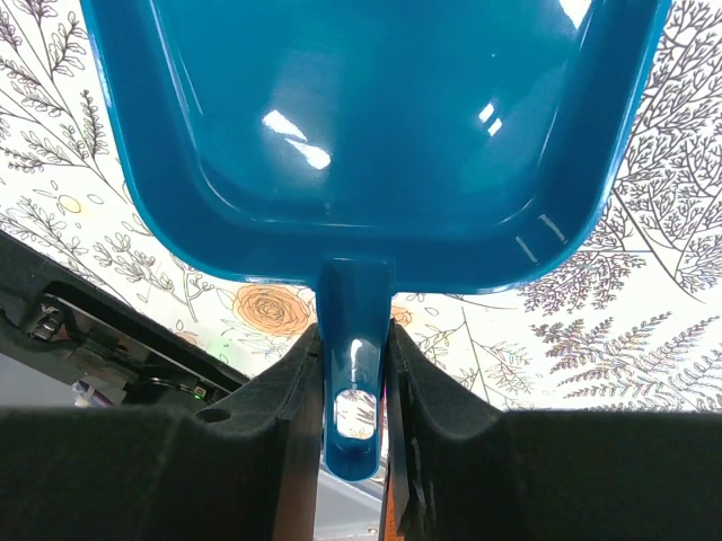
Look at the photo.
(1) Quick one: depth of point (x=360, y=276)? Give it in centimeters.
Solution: 12
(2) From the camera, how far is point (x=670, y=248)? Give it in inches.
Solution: 6
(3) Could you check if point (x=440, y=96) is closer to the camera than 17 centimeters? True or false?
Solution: True.
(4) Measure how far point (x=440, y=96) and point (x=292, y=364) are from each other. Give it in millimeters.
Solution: 80
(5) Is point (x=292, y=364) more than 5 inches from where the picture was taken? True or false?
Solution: False.
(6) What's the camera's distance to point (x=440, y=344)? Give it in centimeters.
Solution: 22
